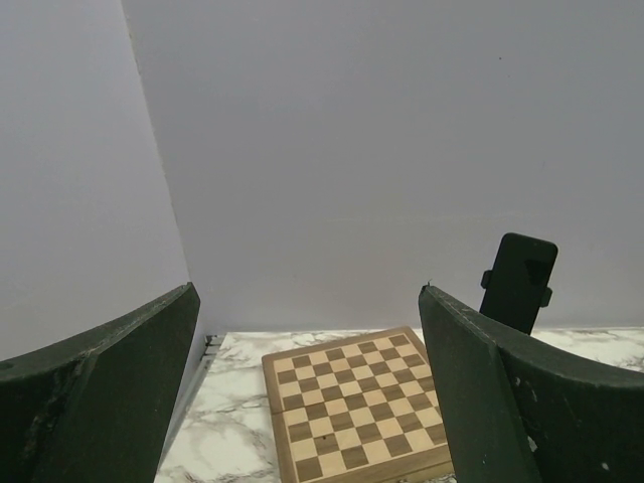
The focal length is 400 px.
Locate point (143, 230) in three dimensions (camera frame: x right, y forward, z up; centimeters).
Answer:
(-28.8, 62.3, 2.5)

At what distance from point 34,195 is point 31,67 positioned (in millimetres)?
139

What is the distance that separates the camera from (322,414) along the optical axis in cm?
58.3

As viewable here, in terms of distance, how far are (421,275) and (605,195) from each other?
34.1 centimetres

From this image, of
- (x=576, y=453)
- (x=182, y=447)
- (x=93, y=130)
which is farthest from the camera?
(x=182, y=447)

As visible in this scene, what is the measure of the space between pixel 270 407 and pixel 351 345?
0.633ft

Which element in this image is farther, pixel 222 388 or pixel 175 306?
pixel 222 388

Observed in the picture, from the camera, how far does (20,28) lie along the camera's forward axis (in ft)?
1.341

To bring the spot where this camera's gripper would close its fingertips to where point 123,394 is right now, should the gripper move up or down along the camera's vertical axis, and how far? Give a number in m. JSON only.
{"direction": "down", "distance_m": 0.017}

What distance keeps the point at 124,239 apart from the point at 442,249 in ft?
1.755

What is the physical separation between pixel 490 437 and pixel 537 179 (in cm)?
68.4

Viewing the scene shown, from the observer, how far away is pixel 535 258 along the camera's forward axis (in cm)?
51.4

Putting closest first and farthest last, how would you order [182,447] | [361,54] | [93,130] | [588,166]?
1. [93,130]
2. [182,447]
3. [361,54]
4. [588,166]

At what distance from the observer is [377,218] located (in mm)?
718

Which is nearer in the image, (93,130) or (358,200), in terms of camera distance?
(93,130)

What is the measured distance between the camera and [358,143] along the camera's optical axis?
668 mm

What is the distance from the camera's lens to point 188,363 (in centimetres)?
73.9

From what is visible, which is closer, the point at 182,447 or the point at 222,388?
the point at 182,447

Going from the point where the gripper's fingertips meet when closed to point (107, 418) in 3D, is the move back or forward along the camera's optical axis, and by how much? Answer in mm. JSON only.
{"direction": "back", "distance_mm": 62}

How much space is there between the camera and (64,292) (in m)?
0.449

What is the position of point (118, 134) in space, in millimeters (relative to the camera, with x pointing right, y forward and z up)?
(-302, 572, 164)

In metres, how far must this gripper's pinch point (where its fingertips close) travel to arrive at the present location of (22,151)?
0.416

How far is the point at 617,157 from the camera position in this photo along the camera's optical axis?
0.644 meters

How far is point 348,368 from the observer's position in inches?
26.35

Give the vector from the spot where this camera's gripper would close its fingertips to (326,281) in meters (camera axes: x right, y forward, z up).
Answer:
(0.010, 0.627, -0.050)

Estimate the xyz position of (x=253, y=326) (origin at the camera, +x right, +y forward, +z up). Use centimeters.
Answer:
(-15.1, 83.2, -16.9)

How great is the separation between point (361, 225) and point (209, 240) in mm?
293
